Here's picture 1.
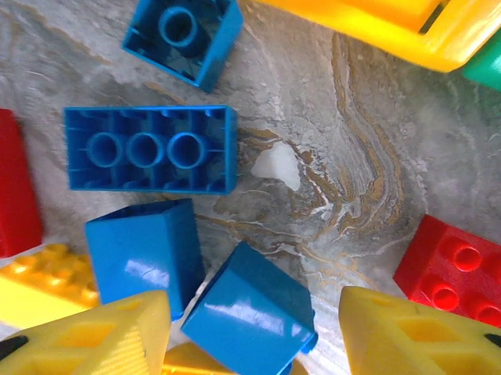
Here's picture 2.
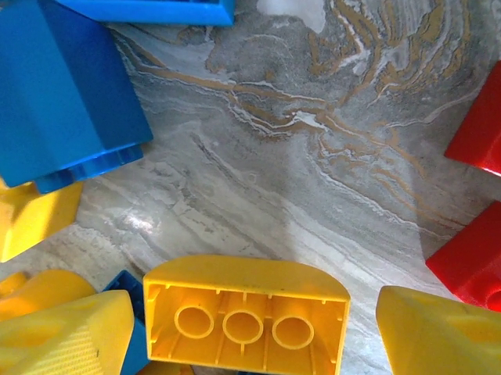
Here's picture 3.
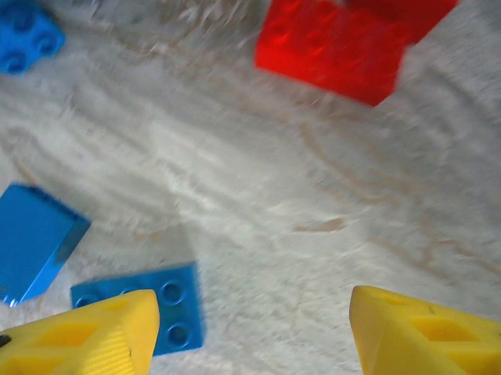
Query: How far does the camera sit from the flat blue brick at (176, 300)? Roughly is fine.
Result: I'd say 12 centimeters.
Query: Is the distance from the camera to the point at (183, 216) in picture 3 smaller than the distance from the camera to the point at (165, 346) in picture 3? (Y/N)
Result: N
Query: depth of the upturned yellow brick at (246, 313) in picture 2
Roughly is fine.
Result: 10 centimeters.
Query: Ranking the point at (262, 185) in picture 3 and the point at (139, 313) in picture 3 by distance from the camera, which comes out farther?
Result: Looks like the point at (262, 185) in picture 3.
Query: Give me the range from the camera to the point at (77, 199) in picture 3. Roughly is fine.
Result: It's roughly 14 centimeters from the lens.
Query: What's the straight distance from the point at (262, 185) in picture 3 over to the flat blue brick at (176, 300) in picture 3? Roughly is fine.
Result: Close to 6 centimeters.
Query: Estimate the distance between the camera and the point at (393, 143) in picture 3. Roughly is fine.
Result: Close to 15 centimeters.
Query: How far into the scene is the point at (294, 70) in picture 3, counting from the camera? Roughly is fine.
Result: Roughly 14 centimeters.
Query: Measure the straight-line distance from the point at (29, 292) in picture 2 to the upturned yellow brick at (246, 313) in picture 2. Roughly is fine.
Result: Roughly 8 centimeters in a straight line.
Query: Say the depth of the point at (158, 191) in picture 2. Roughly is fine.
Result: Maybe 11 centimeters.
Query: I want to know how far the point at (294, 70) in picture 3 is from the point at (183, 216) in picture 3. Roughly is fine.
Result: Somewhere around 9 centimeters.
